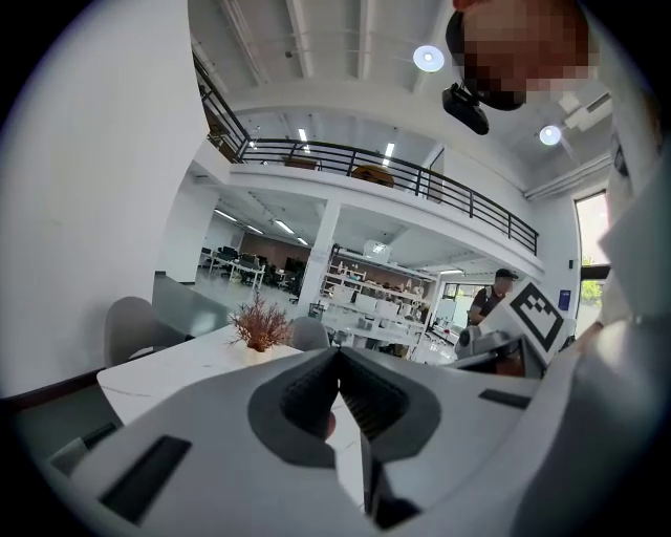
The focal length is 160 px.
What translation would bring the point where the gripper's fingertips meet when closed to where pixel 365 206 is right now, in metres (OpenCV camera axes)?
(0.520, -1.127, 2.457)

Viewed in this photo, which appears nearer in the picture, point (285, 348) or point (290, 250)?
point (285, 348)

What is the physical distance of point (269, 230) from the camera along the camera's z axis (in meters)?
5.765

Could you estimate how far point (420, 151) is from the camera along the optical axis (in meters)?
3.667

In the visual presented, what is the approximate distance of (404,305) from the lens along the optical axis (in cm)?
282.3

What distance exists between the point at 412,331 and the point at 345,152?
4.159 metres

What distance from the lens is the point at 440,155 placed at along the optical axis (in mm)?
3131

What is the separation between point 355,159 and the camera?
120.46 inches

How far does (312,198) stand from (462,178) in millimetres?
3501

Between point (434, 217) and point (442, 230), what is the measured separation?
271 mm

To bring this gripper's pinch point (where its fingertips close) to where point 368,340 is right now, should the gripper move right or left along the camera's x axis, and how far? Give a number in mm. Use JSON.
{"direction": "right", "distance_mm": 656}

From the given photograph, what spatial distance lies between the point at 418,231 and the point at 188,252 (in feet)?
18.392

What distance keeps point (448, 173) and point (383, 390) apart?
442.9 cm

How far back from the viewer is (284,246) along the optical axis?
6090 millimetres

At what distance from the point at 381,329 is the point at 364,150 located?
3696mm

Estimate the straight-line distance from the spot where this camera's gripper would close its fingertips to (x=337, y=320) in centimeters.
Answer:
296.0

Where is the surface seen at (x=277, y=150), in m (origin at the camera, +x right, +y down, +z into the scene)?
(-1.360, -2.822, 3.127)

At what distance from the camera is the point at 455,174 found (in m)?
2.827

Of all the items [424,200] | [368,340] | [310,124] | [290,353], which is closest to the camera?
[290,353]

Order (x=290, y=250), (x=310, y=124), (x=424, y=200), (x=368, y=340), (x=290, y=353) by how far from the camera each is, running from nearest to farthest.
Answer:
(x=290, y=353) → (x=424, y=200) → (x=368, y=340) → (x=310, y=124) → (x=290, y=250)

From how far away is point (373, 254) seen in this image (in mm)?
2768

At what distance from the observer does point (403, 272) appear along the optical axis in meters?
2.747

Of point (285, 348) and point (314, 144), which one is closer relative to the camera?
point (285, 348)

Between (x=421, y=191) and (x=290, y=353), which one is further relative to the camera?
(x=421, y=191)

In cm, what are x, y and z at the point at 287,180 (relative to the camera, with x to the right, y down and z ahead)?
(-88.9, -167.9, 272.2)

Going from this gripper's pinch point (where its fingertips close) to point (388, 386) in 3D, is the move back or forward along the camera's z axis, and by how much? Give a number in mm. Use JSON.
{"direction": "back", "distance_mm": 49}

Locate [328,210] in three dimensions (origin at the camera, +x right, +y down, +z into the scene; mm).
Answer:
(-99, -1004, 2608)
